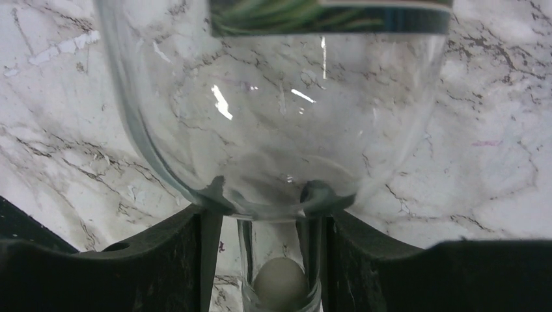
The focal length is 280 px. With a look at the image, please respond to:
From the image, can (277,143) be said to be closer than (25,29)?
Yes

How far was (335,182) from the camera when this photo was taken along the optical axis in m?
0.140

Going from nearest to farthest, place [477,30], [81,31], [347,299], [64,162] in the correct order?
[347,299]
[477,30]
[81,31]
[64,162]

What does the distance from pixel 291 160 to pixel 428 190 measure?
0.067 metres

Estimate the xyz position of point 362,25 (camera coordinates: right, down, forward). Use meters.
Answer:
(0.035, -0.054, 0.114)

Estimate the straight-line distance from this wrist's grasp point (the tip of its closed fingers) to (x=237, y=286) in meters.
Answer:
0.085

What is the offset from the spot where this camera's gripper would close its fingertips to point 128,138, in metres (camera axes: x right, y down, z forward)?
(-0.087, -0.031, 0.024)

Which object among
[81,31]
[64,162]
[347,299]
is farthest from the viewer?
[64,162]

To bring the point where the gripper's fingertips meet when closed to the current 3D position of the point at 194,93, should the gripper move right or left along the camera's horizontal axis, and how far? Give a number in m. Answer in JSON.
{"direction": "left", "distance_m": 0.036}

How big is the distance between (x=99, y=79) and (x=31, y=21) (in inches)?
2.02

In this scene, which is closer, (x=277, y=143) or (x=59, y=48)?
(x=277, y=143)

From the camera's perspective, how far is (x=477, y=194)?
0.427 ft

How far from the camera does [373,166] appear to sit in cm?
13.4

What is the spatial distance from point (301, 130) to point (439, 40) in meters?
0.067

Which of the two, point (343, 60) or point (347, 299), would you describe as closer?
point (347, 299)

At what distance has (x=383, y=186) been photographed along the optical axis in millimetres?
141

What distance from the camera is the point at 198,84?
0.455ft

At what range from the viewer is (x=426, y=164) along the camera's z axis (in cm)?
13.2

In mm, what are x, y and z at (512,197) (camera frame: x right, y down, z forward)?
(107, 18, 127)

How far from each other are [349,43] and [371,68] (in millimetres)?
14

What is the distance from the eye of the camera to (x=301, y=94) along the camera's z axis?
0.420 feet

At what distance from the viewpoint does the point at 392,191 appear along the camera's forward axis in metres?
0.140

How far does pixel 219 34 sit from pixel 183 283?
0.340ft

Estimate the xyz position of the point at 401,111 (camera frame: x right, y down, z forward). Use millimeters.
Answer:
(54, -20, 123)

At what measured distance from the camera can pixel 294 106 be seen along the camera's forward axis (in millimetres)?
130

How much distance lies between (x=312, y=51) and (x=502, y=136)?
0.089 m

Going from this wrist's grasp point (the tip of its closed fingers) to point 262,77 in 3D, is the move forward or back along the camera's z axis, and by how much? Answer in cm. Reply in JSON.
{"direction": "back", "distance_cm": 1.9}
